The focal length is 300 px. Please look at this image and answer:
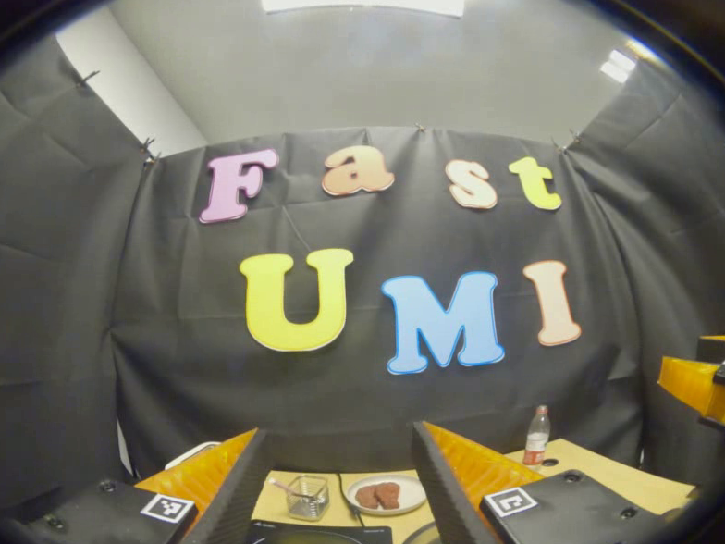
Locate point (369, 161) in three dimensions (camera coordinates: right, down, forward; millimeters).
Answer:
(36, -496, 1095)

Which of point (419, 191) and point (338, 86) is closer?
point (419, 191)

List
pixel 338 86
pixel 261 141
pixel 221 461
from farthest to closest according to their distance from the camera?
1. pixel 338 86
2. pixel 261 141
3. pixel 221 461

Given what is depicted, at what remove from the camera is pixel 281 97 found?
2.124 m

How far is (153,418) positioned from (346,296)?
2.721 ft

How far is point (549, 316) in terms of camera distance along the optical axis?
86.3cm

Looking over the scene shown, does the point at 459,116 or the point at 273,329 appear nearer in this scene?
the point at 273,329

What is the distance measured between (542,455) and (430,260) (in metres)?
0.775

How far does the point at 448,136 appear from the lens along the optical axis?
1.154 metres

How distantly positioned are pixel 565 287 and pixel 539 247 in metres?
0.193

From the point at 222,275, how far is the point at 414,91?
2.304 m

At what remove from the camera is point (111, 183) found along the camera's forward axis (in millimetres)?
819

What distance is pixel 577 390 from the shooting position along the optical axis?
77.1 cm

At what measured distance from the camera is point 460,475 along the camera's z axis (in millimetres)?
84

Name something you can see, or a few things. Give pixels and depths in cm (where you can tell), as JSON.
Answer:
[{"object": "wooden table", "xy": [619, 476]}, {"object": "white plate", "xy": [388, 495], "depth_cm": 53.9}, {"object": "bottle", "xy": [536, 436], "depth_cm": 58.3}, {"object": "clear cup", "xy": [306, 497]}]

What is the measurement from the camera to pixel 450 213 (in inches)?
40.00

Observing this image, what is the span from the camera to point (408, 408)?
30.97 inches

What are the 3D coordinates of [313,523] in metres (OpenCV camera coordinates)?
(-0.092, 0.641, 0.428)
